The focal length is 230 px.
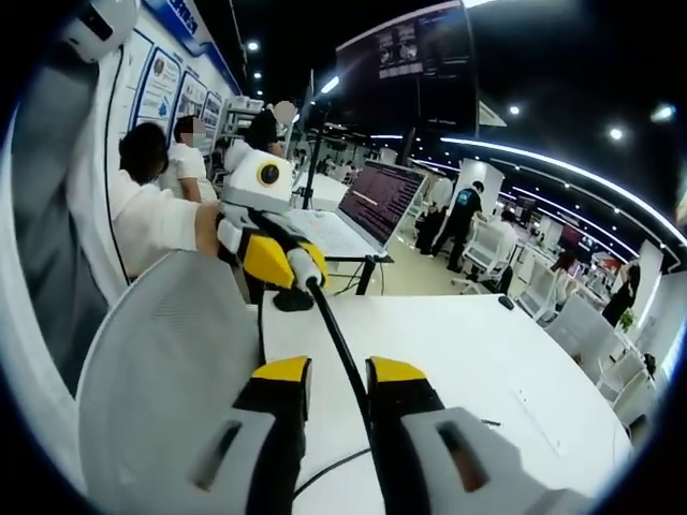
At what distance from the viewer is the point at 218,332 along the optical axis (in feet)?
0.97

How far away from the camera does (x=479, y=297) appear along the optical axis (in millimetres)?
898

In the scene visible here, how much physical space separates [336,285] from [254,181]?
1940mm

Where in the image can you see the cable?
[342, 343]

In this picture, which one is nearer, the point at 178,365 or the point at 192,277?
the point at 178,365

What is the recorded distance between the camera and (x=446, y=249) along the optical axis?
13.345ft

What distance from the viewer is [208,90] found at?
2.19 meters

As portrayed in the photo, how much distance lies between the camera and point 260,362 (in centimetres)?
39.4

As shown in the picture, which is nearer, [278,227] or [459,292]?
[278,227]

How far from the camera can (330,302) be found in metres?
0.61

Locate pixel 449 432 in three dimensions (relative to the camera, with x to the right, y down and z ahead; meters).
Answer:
(0.033, 0.054, 0.049)

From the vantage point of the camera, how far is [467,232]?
324.1cm

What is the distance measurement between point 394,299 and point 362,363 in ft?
1.01

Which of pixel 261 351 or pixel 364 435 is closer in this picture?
pixel 364 435

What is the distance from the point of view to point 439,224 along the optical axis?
12.015 ft

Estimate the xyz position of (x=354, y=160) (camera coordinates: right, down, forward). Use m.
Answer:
(0.256, -2.188, 4.688)

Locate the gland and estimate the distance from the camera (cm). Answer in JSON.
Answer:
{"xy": [307, 280], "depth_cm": 14.7}

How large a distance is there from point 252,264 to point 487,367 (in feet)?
2.12

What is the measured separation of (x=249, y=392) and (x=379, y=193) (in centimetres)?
67.4
